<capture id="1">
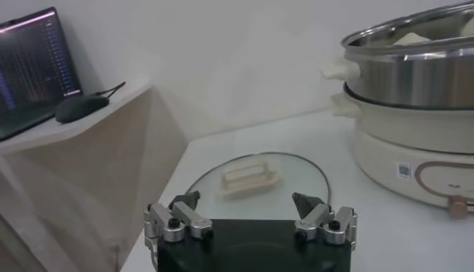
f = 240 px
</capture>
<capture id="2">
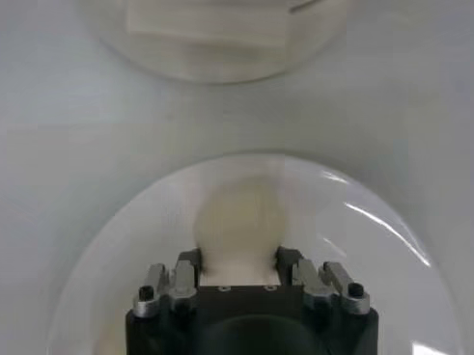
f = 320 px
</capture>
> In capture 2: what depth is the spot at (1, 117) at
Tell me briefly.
The depth is 267 mm.
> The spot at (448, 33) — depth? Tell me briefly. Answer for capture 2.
Depth: 321 mm.
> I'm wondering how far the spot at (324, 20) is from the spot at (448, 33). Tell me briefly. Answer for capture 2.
About 127 mm, straight-line.
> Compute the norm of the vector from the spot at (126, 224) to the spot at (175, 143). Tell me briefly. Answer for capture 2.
Looks like 82 mm.
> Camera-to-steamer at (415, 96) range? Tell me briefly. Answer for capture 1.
The camera is 273 mm from the steamer at (415, 96).
